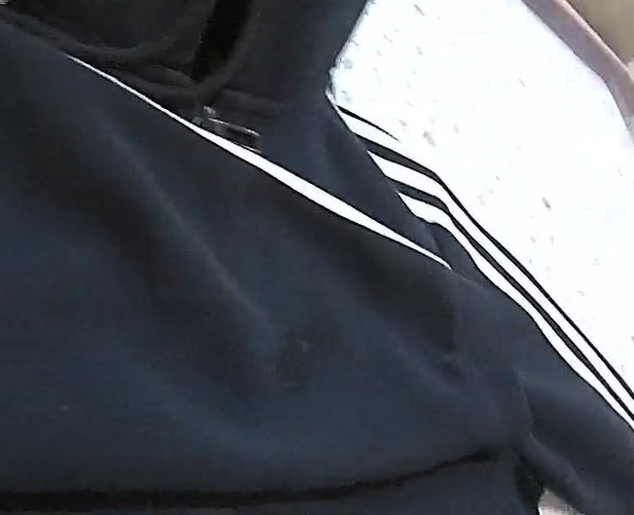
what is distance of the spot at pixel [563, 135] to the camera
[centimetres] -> 89.1 centimetres from the camera.
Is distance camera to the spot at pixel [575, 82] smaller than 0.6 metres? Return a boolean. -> false
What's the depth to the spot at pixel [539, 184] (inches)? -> About 27.5 inches from the camera.
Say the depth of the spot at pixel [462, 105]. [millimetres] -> I'd estimate 626 millimetres.
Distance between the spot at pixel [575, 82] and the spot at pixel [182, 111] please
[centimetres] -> About 102.9 centimetres, straight-line.
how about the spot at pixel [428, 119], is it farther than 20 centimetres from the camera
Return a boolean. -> true
